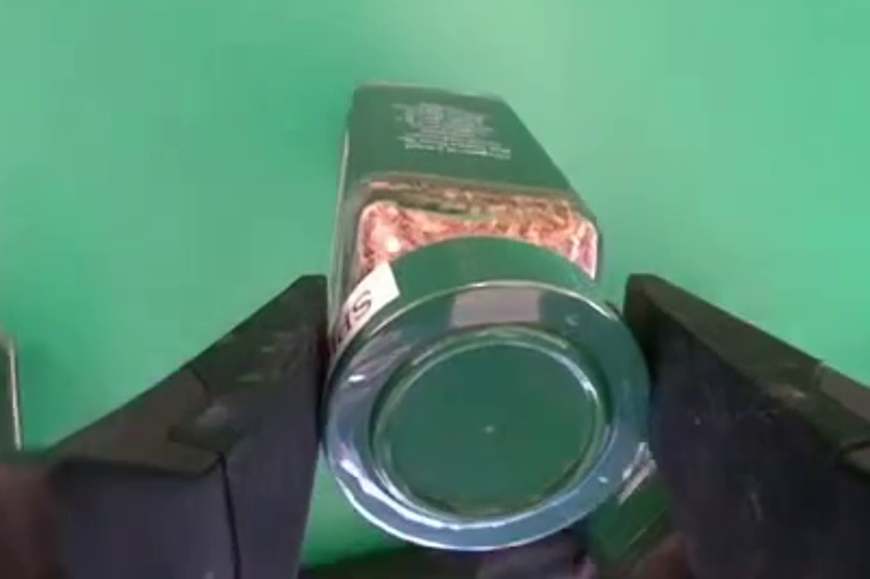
Prompt: The green-lidded jar at pixel (489, 384): nearer than 5cm to the end effector's fingertips?
(1) No
(2) Yes
Response: (2) Yes

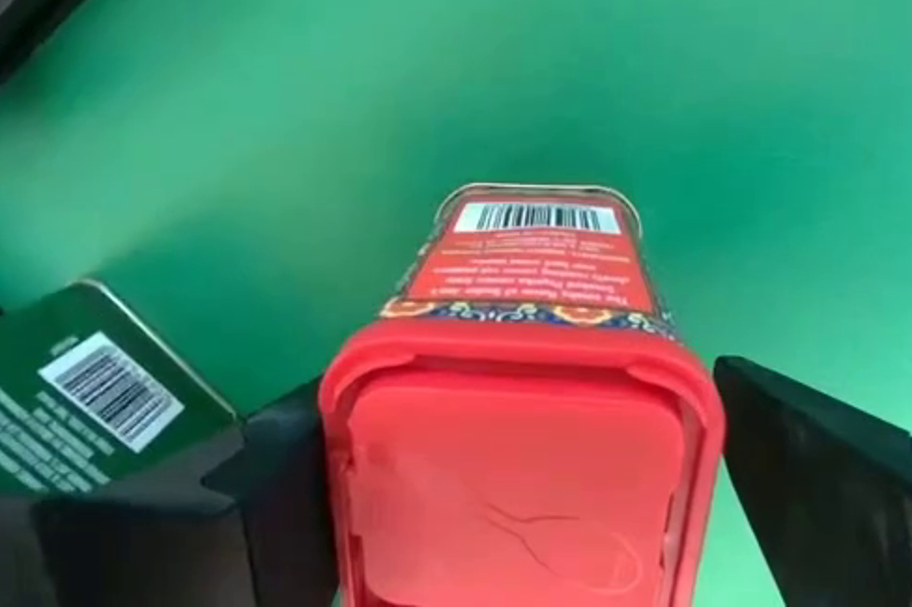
Prompt: The red spice box at pixel (520, 404): nearer than 1.5cm to the end effector's fingertips?
(1) No
(2) Yes
Response: (1) No

